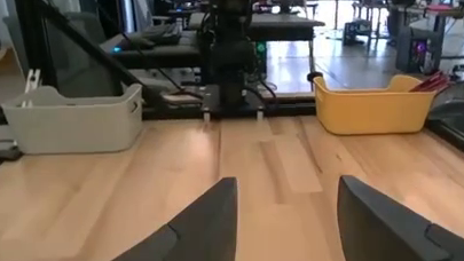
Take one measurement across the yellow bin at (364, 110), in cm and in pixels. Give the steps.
True size ~ 19.5 cm
Edges: (317, 105), (431, 103)
Size in pixels = sqrt((431 - 317)**2 + (105 - 103)**2) = 114 px
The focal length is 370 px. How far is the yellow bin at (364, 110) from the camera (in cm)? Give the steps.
Depth = focal length * true size / size in pixels = 370 * 19.5 / 114 = 63.3 cm
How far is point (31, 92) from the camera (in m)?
0.644
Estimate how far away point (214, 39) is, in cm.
70.2
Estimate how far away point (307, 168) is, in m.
0.531
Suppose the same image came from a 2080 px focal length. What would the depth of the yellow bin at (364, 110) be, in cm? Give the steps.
Depth = focal length * true size / size in pixels = 2080 * 19.5 / 114 = 355.8 cm
